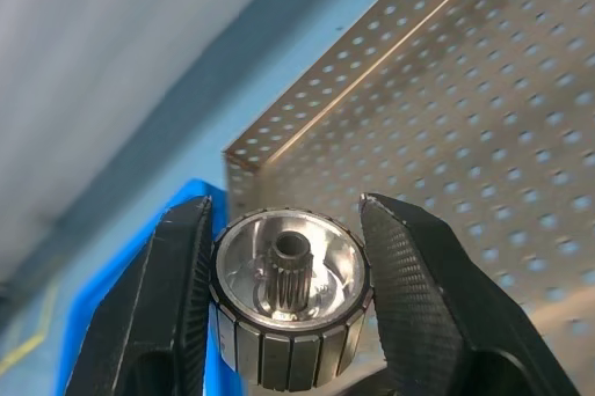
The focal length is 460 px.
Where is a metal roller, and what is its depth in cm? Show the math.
Location: (291, 291)
Edge pixels: (291, 209), (291, 390)
Span in pixels = 390 - 209 = 181 px
Physical span ~ 3.7 cm
Distance = focal length * physical span / span in pixels = 460 * 3.7 / 181 = 9.4 cm
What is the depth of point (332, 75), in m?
0.365
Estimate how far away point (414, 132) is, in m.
0.303
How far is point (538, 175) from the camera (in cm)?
22.8
